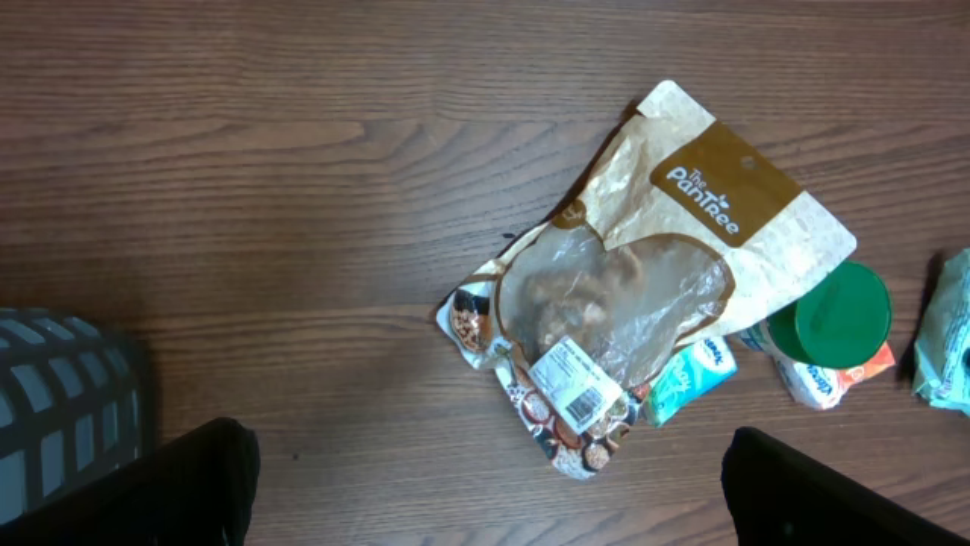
| object width the green cap | 2.7 inches |
| width (the white label sticker) | 1.9 inches |
| the green cap depth from viewpoint | 11.3 inches |
